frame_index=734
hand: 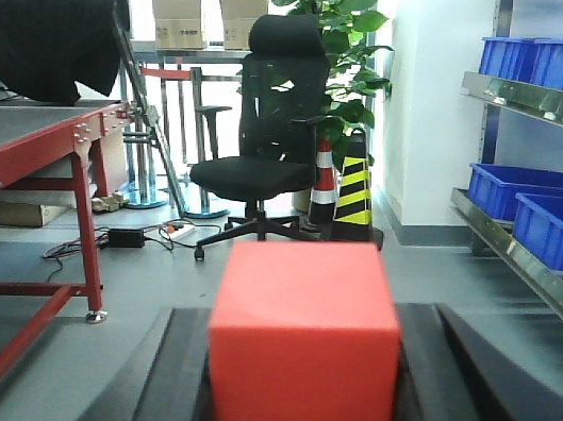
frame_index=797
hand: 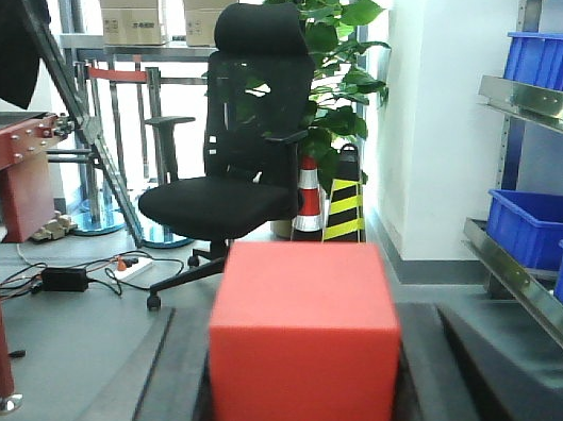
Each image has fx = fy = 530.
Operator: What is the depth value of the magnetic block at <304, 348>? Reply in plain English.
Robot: From the look of it, the magnetic block at <304, 348> is 0.09 m from the camera.
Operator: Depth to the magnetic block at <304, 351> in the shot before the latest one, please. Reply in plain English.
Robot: Along the camera's viewing axis, the magnetic block at <304, 351> in the shot before the latest one is 0.10 m out.
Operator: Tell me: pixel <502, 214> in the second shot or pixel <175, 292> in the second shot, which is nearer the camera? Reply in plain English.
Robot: Weighing pixel <502, 214> in the second shot against pixel <175, 292> in the second shot for camera distance, the nearer is pixel <502, 214> in the second shot.
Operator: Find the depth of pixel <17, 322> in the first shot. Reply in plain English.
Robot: Looking through the camera, pixel <17, 322> in the first shot is about 2.13 m away.
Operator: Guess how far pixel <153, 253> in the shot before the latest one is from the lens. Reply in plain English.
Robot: The estimated depth of pixel <153, 253> in the shot before the latest one from the camera is 2.82 m.
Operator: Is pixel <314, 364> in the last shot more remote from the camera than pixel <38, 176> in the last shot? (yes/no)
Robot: no
